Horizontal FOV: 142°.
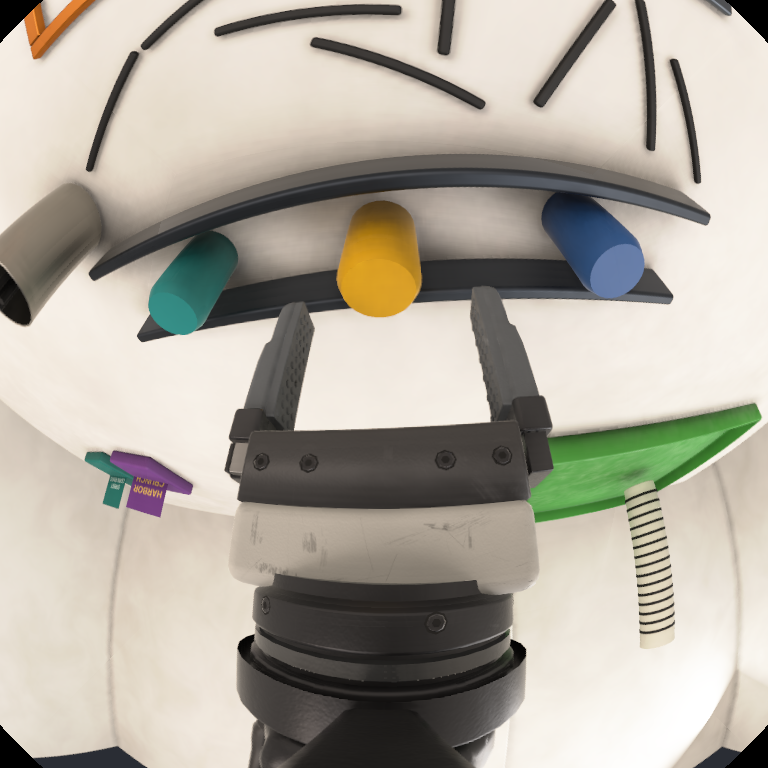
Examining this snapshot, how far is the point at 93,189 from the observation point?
0.117 metres

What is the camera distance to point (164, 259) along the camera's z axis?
0.583 feet

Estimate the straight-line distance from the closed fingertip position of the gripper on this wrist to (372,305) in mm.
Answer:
19

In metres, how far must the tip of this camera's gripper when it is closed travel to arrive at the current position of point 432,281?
0.060

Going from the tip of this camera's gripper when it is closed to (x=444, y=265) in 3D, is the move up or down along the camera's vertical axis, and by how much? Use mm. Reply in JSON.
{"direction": "up", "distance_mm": 42}

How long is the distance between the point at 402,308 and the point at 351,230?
1.98 inches

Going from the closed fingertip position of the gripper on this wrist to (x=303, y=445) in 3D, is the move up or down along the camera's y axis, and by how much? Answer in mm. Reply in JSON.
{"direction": "down", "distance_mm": 47}

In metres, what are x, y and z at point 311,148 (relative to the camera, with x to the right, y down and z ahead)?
(-0.038, -0.125, 0.128)

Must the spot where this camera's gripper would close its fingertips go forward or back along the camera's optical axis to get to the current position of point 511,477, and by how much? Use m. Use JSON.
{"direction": "back", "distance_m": 0.065}

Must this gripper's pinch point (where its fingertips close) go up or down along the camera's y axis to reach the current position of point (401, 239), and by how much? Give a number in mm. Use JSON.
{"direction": "up", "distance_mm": 34}

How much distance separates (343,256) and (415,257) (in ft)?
0.109

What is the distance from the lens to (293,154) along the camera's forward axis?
130mm

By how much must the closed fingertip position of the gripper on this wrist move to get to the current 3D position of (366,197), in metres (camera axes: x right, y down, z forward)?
(-0.012, -0.074, 0.027)

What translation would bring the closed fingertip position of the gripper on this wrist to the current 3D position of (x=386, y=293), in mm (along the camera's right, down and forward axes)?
(-1, -9, 11)

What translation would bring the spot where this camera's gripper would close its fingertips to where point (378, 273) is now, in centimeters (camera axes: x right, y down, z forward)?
(-0.4, -1.6, 0.2)

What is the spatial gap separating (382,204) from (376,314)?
0.215 feet

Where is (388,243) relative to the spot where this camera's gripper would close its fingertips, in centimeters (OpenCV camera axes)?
(0.0, -2.9, -0.1)

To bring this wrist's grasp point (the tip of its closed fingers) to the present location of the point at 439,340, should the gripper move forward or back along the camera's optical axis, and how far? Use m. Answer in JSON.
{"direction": "forward", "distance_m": 0.125}

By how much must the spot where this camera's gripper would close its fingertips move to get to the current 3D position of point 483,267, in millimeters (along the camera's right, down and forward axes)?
(60, -40, 50)

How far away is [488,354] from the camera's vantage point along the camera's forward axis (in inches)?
3.89
